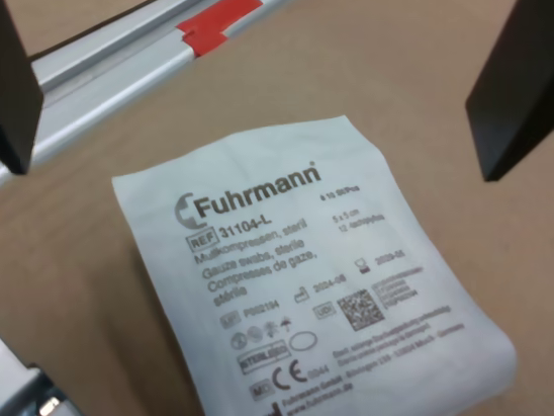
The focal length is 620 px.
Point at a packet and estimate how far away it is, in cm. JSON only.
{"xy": [309, 299], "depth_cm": 14.9}
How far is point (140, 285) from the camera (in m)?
0.176
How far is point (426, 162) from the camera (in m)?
0.216
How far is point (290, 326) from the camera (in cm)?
14.4
